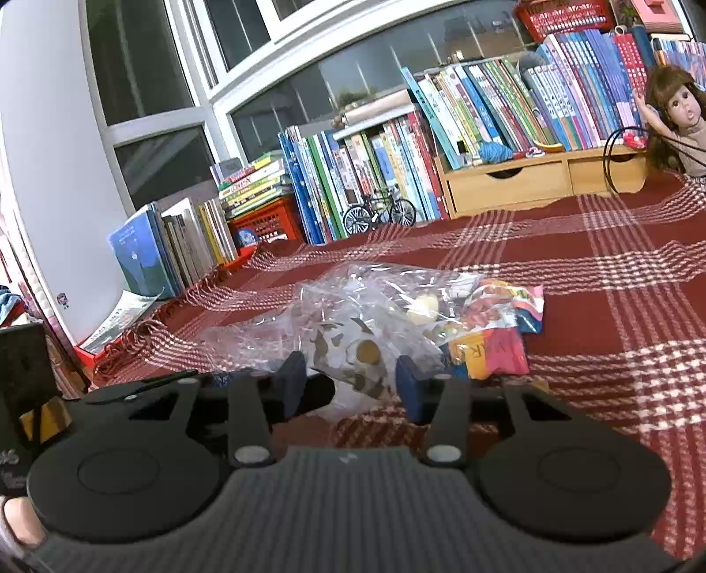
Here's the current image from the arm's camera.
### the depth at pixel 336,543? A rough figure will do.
4 centimeters

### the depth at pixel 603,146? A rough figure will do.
44 centimeters

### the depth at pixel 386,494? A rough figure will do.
5 centimeters

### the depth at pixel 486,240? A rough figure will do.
45 centimeters

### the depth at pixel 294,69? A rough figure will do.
84 centimeters

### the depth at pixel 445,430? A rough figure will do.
6 centimeters

